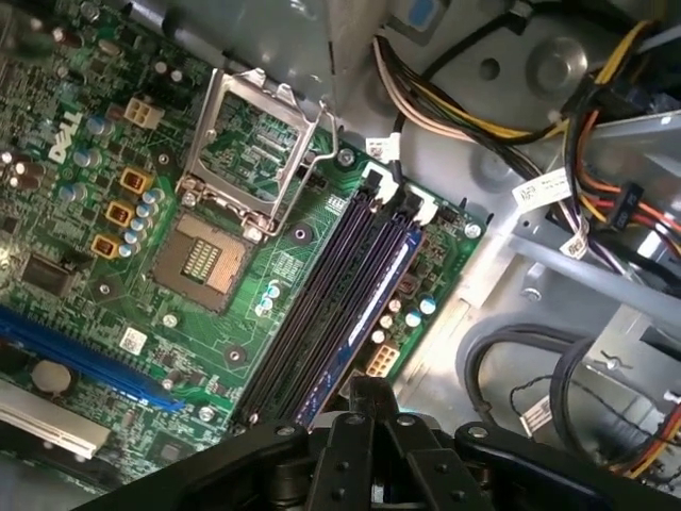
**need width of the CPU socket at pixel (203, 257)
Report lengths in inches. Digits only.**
1.6

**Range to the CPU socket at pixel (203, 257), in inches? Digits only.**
8.4

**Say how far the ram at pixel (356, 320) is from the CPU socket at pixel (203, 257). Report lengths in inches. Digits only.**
3.3

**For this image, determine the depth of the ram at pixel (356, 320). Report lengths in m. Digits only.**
0.206

